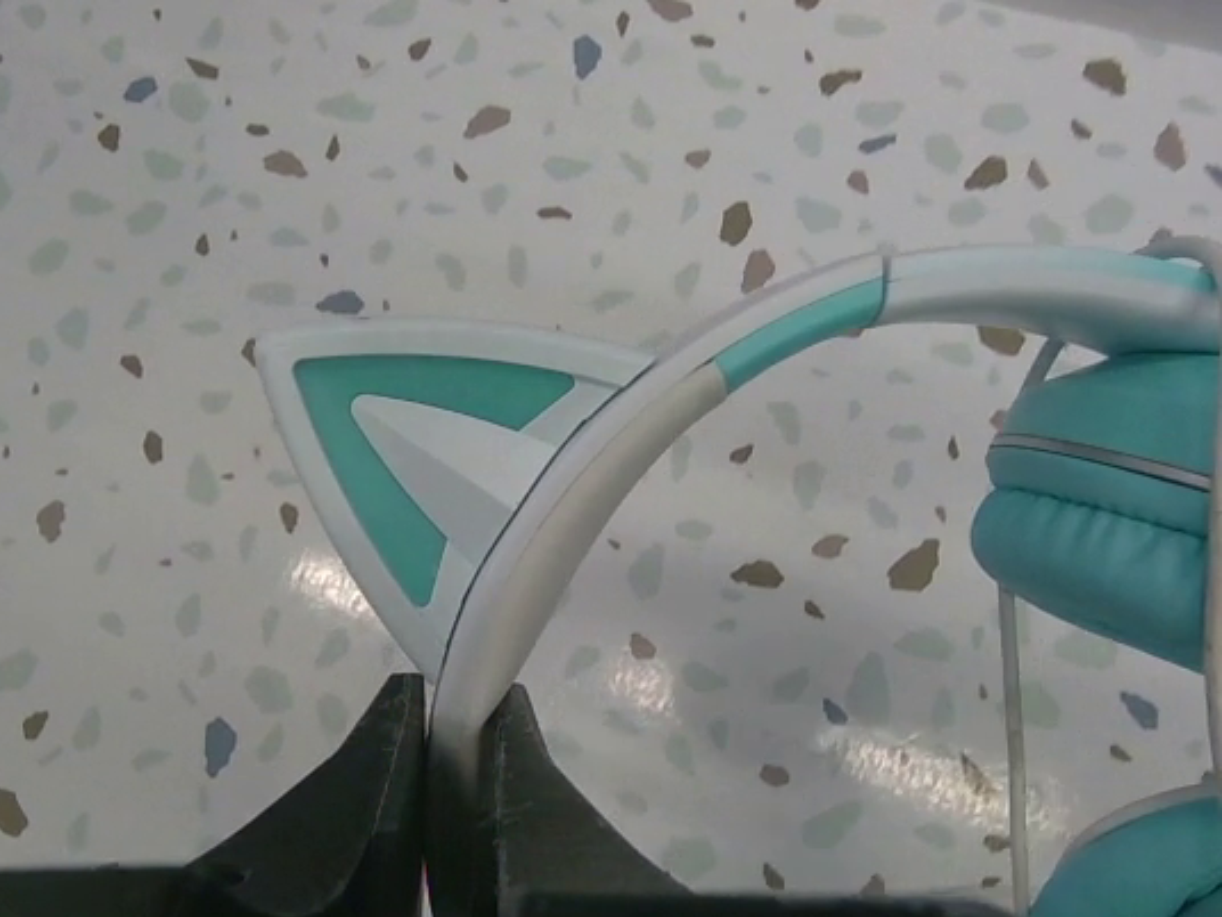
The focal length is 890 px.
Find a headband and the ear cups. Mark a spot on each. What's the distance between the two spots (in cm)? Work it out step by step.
Headband: at (675, 388), depth ≈ 11.2 cm
Ear cups: at (1109, 550), depth ≈ 11.7 cm
Offset across the image ≈ 6.2 cm
Depth offset = 11.7 - 11.2 = 0.5 cm
Straight-line distance = √(offset across the image² + depth offset²) = √(6.2² + 0.5²) = 6.2 cm
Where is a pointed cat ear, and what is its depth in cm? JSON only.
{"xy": [427, 445], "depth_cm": 11.7}
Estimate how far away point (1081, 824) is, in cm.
31.0
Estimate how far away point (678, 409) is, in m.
0.11
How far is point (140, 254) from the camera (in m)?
0.38
